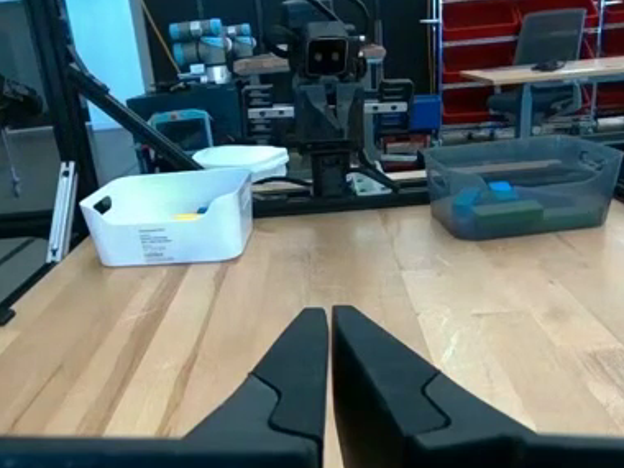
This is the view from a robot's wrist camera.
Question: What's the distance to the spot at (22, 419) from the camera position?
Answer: 0.371 m.

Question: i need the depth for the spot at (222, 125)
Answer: 2.645 m.

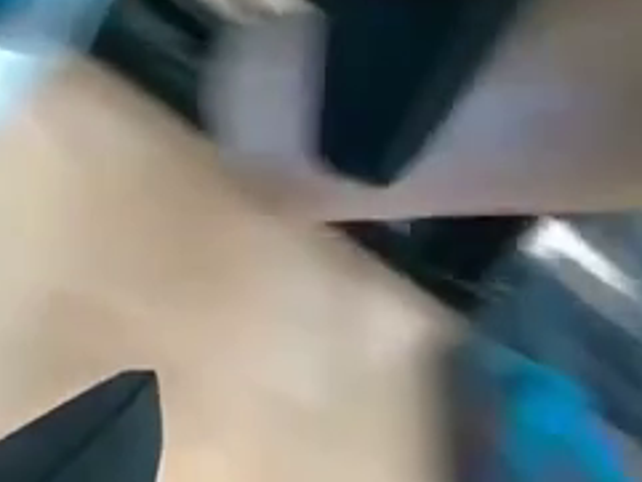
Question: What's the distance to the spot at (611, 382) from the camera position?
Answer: 0.483 m.

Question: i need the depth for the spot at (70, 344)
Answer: 0.297 m.

